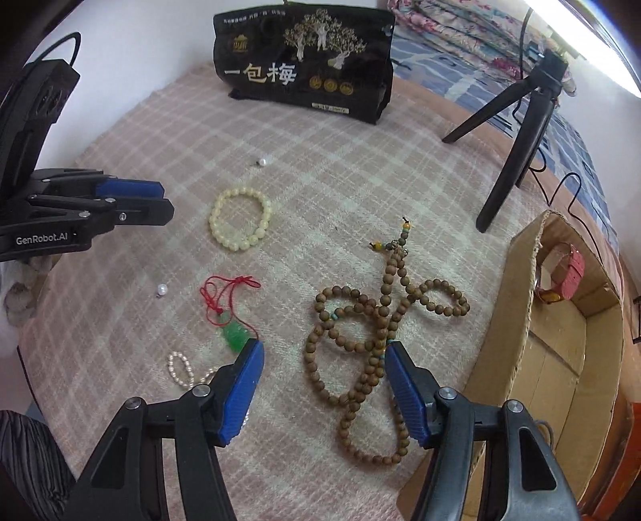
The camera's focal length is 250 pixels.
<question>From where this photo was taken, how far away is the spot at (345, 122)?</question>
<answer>Roughly 24.5 centimetres from the viewpoint.</answer>
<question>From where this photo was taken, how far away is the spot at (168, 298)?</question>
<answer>Roughly 16.2 centimetres from the viewpoint.</answer>
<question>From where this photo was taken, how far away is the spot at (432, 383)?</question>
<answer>Roughly 7.9 centimetres from the viewpoint.</answer>
